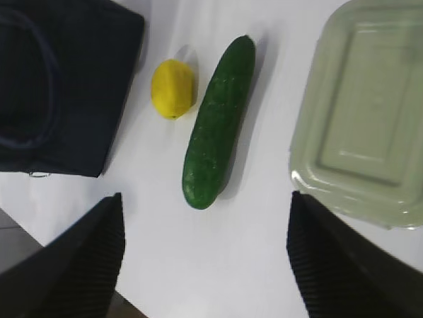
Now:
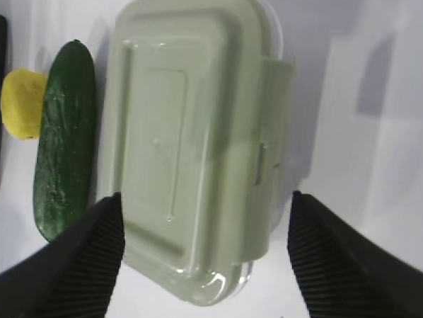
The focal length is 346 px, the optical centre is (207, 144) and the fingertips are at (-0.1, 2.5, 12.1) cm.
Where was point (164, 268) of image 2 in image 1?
[371, 199]
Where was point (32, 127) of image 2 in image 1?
[179, 108]
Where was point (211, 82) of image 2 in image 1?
out of view
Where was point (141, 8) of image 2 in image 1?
[371, 3]
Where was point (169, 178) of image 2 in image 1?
[387, 130]
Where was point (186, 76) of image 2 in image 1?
[414, 52]
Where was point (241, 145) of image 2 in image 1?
out of view
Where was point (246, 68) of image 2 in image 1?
out of view
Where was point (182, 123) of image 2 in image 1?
[409, 87]
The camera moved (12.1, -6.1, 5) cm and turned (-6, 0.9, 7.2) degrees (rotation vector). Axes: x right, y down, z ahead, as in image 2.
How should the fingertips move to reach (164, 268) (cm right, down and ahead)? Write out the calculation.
Same point in image 1: (371, 199)
Lens distortion: small
With the camera's turn undone = (371, 199) rotated by (6, -0.9, -7.2) degrees = (366, 142)
Shift in x = 366 - 164 = 202 px
Pixels from centre = 366 - 207 = 159 px
Depth = (focal length · move right - pixels from centre · move ahead) / shift = (346 · 12.1 - 159 · 5) / 202 = (4186.6 - 795) / 202 = 3391.6 / 202 = 16.8 cm
Right of the camera = (x - centre x) · depth / focal length = (164 - 207) · 16.8 / 346 = -2.1 cm
Down from the camera = (y - centre y) · depth / focal length = (268 - 144) · 16.8 / 346 = 6.0 cm
From the fingertips = (right, down, depth) - fingertips = (-2.1, 6.0, 16.8) - (-0.1, 2.5, 12.1) = (-2.0, 3.5, 4.7) cm
Between the fingers? no
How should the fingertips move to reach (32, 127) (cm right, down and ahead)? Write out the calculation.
Same point in image 1: (179, 108)
Lens distortion: small
With the camera's turn undone = (179, 108) rotated by (6, -0.9, -7.2) degrees = (166, 75)
Shift in x = 166 - 32 = 134 px
Pixels from centre = 166 - 207 = -41 px
Depth = (focal length · move right - pixels from centre · move ahead) / shift = (346 · 12.1 - (-41) · 5) / 134 = (4186.6 - (-205)) / 134 = 4391.6 / 134 = 32.8 cm
Right of the camera ≈ -16.4 cm
Down from the camera ≈ -1.6 cm
From the fingertips = (right, down, depth) - fingertips = (-16.4, -1.6, 32.8) - (-0.1, 2.5, 12.1) = (-16.3, -4.1, 20.7) cm
Between the fingers? no
